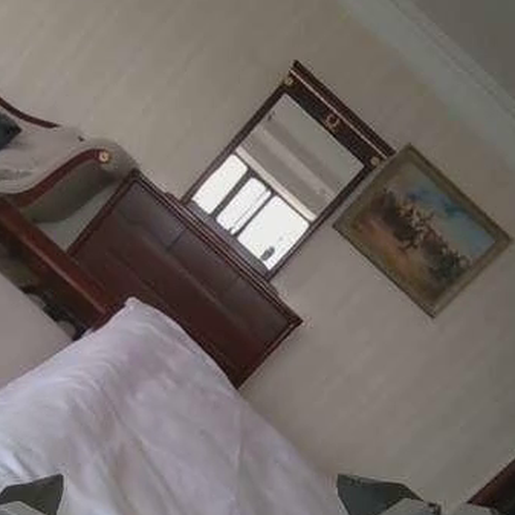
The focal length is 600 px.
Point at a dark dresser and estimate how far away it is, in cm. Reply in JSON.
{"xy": [147, 249], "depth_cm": 309.1}
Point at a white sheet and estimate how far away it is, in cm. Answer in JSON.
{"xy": [158, 446], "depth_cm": 87.7}
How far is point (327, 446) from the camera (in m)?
3.663
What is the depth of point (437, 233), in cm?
339.9
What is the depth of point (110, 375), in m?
1.001
